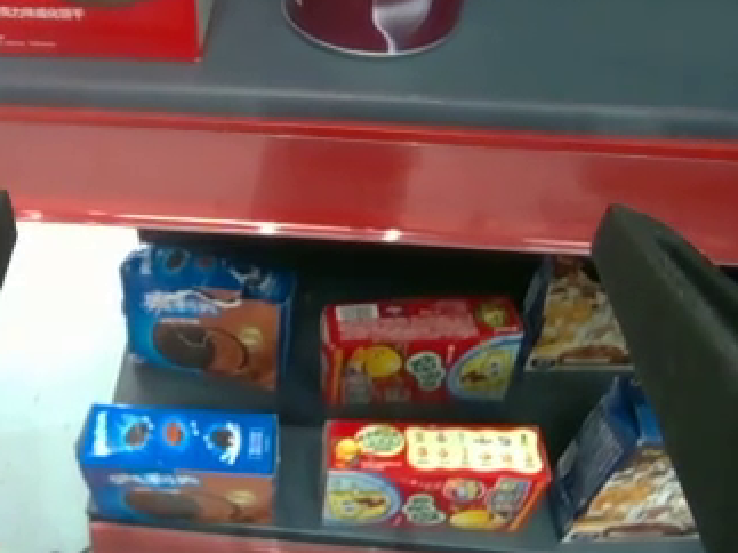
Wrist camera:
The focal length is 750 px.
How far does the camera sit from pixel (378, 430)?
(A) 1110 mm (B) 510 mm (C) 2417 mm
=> B
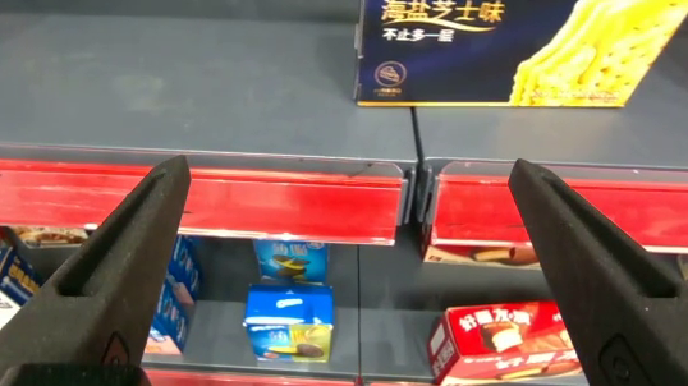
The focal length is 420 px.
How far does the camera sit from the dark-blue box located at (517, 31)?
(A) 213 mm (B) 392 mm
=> A
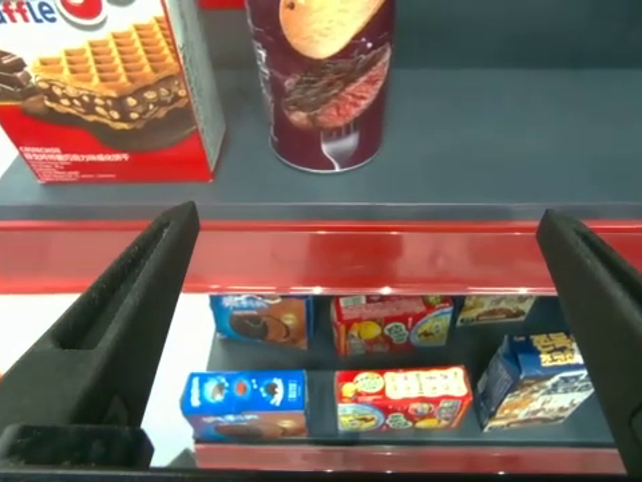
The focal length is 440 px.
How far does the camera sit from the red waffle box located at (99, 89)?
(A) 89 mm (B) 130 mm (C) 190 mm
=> C
